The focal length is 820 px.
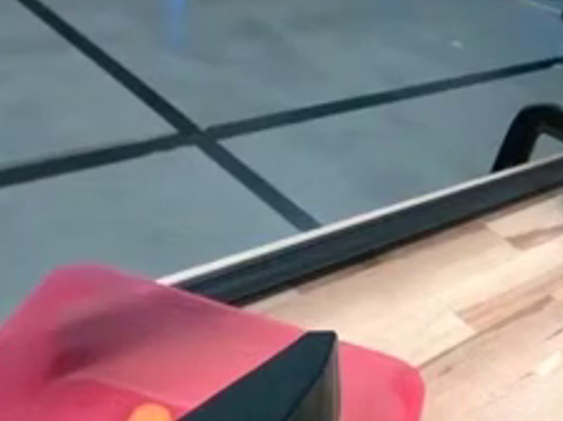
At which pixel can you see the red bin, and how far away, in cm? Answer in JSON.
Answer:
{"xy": [117, 407], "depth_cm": 42.4}

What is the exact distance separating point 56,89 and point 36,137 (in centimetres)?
28.3

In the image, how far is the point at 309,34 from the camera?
3.19m

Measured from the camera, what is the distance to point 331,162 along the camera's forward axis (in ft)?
7.82

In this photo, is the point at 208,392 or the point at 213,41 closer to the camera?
the point at 208,392

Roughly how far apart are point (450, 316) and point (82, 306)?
0.25 m

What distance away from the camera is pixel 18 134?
2.18 m

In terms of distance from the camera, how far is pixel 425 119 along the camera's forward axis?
2.78m

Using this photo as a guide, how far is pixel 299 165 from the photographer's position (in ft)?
7.69

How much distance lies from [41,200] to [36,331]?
1.63 m

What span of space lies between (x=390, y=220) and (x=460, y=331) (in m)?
0.11

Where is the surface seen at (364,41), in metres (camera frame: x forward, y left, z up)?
(3.268, -0.341, 0.674)

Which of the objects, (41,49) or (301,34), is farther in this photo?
(301,34)

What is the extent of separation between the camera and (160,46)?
279.5 centimetres

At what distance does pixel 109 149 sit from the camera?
2.21 meters

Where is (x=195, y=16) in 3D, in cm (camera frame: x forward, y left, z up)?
(309.5, 29.6, 70.8)

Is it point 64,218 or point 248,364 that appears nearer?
point 248,364

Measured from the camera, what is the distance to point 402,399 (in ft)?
1.31
